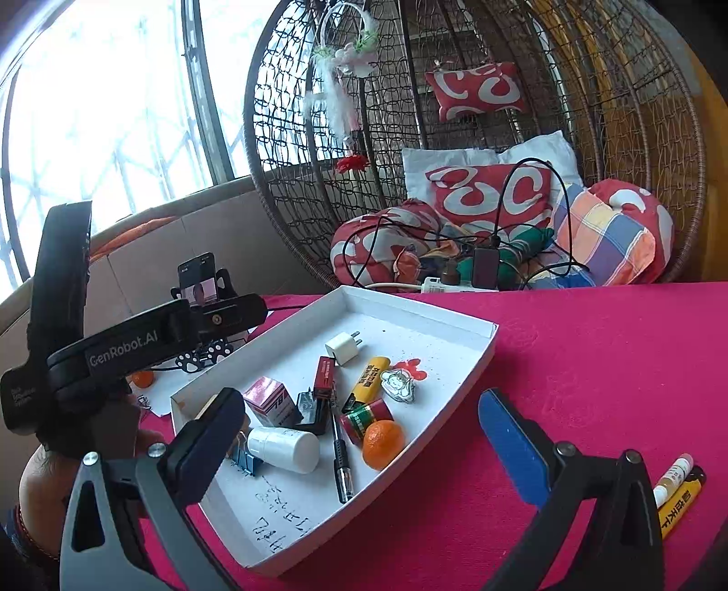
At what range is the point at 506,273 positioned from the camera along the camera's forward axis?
42.8 centimetres

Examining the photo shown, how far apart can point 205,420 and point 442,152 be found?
3.104ft

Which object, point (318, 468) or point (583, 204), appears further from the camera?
point (583, 204)

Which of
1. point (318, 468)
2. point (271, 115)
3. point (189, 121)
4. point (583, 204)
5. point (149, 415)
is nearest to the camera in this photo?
point (318, 468)

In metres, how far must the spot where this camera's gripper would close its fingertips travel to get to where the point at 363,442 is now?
0.090

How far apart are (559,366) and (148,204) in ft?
3.113

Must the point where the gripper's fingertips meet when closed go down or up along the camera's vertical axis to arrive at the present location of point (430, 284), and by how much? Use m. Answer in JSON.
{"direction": "up", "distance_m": 0.074}

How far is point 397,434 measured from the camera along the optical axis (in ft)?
0.614

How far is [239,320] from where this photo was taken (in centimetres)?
12.8

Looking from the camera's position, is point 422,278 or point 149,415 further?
point 422,278

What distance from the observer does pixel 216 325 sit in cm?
11.7

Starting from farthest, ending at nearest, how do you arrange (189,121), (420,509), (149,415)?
1. (189,121)
2. (149,415)
3. (420,509)

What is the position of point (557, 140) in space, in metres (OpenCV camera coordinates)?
(0.593, -0.507, 0.576)

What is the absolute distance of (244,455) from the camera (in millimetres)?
219

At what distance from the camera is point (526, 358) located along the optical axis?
25.4 centimetres

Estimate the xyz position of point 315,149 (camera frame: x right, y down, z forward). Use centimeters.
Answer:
(-11.9, -42.1, 65.6)

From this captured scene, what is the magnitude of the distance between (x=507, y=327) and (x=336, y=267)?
0.326m

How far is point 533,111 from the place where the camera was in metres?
0.610

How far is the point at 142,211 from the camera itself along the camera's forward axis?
1.469 feet

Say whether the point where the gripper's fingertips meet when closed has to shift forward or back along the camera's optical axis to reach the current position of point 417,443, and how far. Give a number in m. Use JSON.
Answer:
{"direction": "forward", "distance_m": 0.054}

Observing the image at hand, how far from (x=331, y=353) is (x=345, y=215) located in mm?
486

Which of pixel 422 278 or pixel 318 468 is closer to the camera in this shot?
pixel 318 468

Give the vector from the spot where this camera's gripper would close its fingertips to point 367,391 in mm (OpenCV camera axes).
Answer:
(6, 44, 134)

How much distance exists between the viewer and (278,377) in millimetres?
335

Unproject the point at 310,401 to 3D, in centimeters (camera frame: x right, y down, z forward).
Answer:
(-4.8, 9.1, 25.9)

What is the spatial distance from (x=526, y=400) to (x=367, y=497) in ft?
0.525

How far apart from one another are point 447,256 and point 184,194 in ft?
2.512
